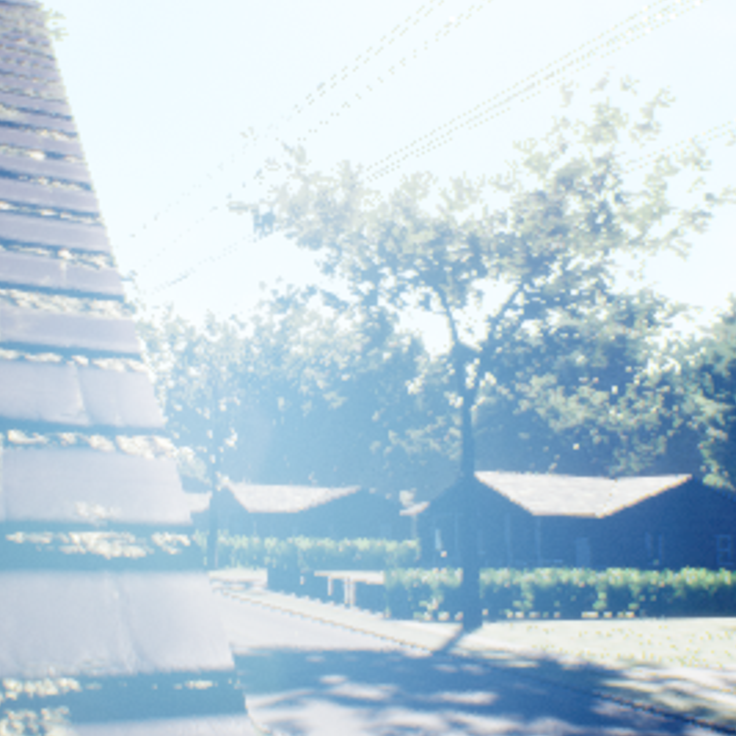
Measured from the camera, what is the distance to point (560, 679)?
77.2 feet

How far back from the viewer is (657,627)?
3802 centimetres

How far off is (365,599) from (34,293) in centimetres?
3861

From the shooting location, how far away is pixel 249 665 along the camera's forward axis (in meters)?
24.0

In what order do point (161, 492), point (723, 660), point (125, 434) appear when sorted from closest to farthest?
point (161, 492) < point (125, 434) < point (723, 660)

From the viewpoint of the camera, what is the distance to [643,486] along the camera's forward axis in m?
52.8

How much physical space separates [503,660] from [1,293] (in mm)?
25784

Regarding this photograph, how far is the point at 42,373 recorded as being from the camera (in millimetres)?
2120

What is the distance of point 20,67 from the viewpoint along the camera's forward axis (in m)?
4.81

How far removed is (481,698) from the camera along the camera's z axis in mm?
21025

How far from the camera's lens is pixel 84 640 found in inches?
57.9

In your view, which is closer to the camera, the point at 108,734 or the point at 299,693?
the point at 108,734

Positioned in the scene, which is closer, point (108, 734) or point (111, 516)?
point (108, 734)

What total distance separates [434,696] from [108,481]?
20.6 m

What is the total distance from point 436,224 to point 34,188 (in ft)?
118

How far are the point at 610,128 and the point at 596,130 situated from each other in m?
0.87

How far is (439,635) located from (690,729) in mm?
13142

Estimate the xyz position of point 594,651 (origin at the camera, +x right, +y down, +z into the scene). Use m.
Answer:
(6.84, 8.77, 29.77)

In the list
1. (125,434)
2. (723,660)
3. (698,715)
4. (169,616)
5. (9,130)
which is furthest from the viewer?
(723,660)

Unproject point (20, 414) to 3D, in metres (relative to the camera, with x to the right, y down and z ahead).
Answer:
(-0.80, 0.10, 1.95)

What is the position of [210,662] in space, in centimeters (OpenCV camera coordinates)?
(-28, 49, 153)

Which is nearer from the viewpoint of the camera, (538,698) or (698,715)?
(698,715)

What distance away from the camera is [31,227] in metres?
2.87
